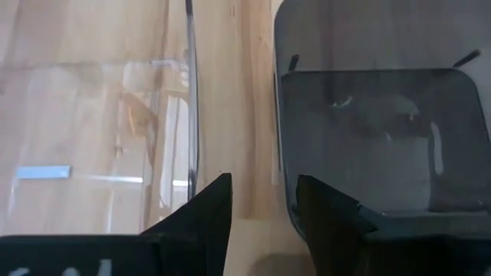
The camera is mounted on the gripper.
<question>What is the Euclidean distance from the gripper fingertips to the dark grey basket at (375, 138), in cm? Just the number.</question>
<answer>13</answer>
